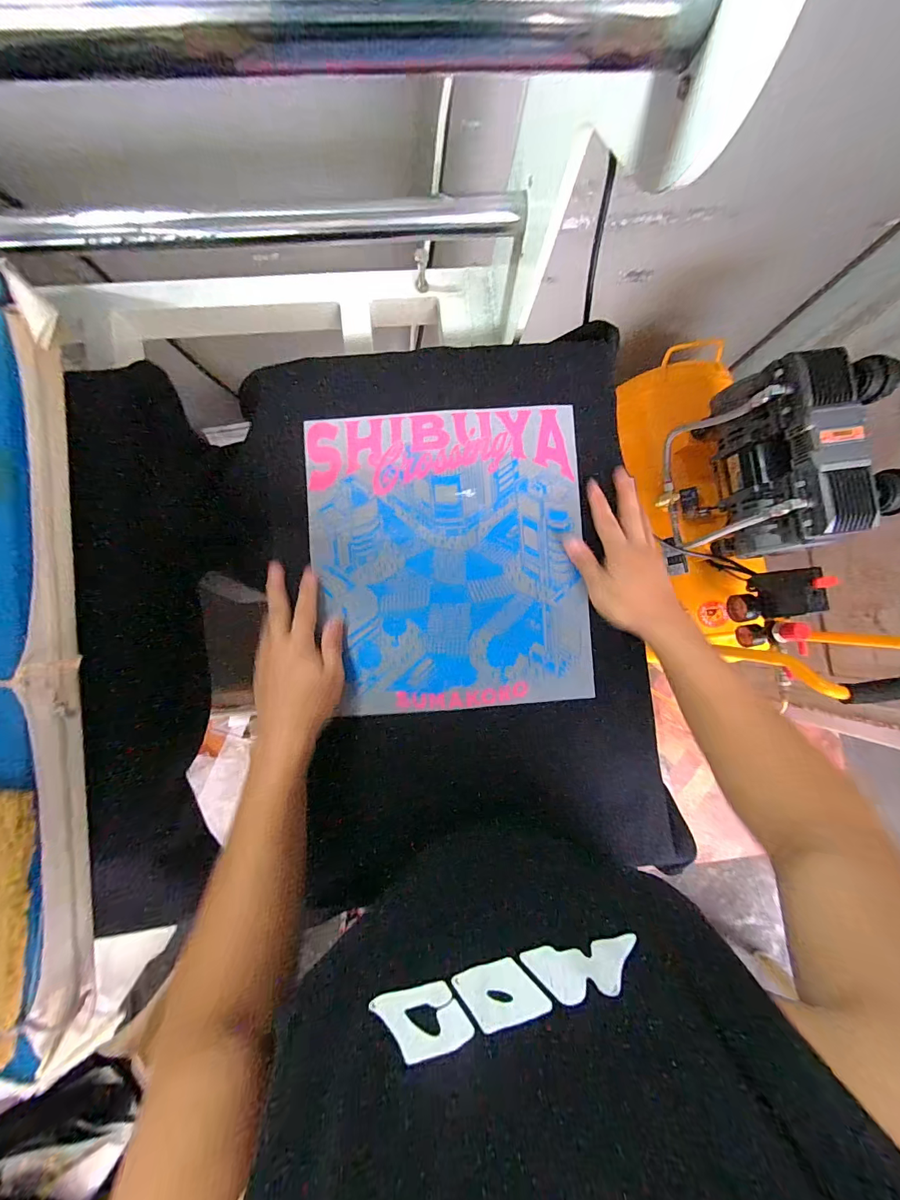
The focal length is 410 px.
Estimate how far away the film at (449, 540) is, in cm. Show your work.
Endpoints: (449, 410), (449, 711)
True size ≈ 32.2 cm
Apparent size = 711 - 410 = 301 px
Depth = focal length × true size / apparent size = 410 × 32.2 / 301 = 43.9 cm
